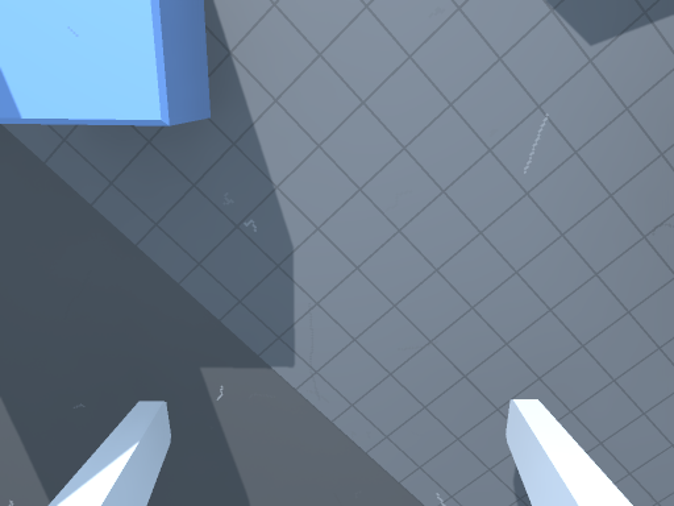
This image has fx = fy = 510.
How far away does the cube at (103, 62) sit from the point where this was shot, in centimeters? Answer: 8.1 centimeters
Pixel (302, 23) or pixel (212, 402): which one is farther away from the camera? Answer: Pixel (212, 402)
Distance of pixel (654, 4) from the lens, in centimeters? Answer: 10.4 centimeters
As seen in the photo, which lies farther from the camera: pixel (228, 442) or pixel (238, 183)? Answer: Pixel (228, 442)
